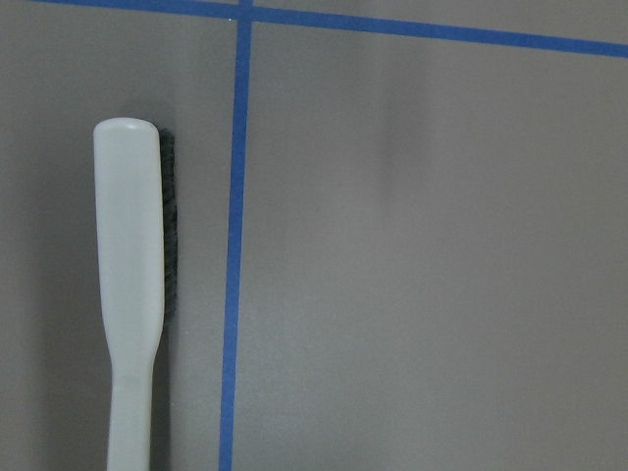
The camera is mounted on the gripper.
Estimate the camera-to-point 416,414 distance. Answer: 35.7 cm
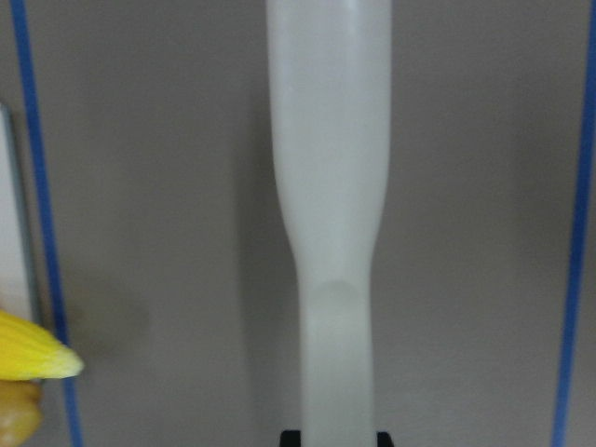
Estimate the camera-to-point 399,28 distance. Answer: 28.8 cm
